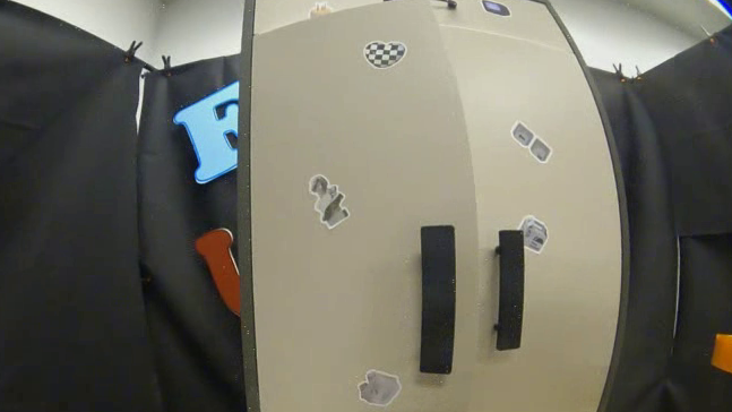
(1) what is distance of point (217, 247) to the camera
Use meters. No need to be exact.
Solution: 0.96 meters
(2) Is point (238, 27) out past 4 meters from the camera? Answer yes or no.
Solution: no
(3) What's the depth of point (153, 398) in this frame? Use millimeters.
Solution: 790 millimeters
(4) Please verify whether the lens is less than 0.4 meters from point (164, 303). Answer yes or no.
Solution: no
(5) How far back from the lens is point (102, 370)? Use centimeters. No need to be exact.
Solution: 65 centimeters
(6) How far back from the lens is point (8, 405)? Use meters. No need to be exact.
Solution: 0.35 meters
